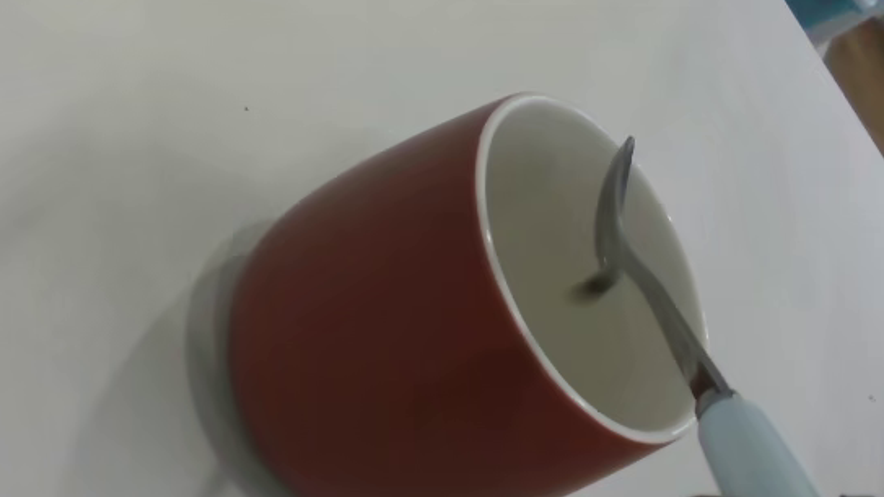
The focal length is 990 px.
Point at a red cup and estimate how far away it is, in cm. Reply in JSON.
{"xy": [389, 383], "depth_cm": 20.0}
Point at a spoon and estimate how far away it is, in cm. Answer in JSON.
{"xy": [778, 465], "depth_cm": 12.7}
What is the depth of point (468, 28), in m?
0.371
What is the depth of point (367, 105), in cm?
31.5
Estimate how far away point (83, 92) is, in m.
0.243
